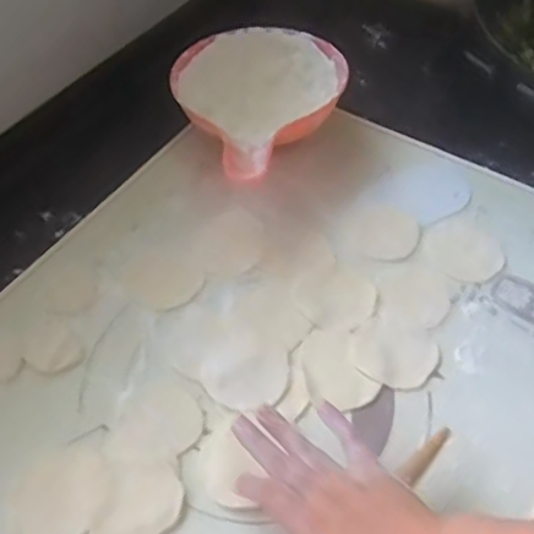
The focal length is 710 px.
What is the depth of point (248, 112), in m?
0.676
